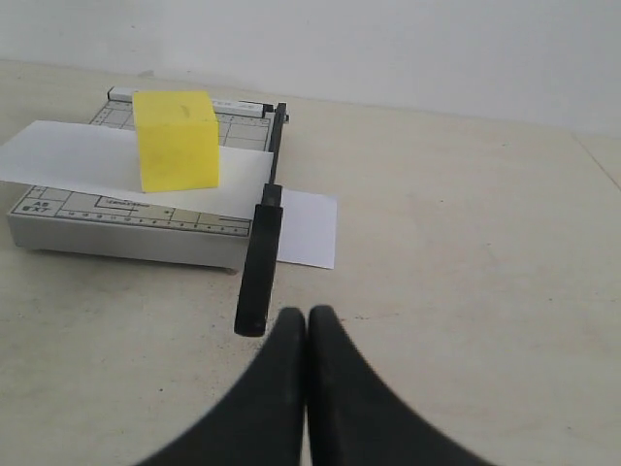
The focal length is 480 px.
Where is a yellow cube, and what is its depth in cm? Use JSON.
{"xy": [176, 123], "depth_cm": 34.6}
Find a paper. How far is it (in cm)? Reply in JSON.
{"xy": [91, 159], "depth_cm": 39.7}
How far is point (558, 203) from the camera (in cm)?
49.0
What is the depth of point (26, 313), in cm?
31.1
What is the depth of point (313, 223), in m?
0.421
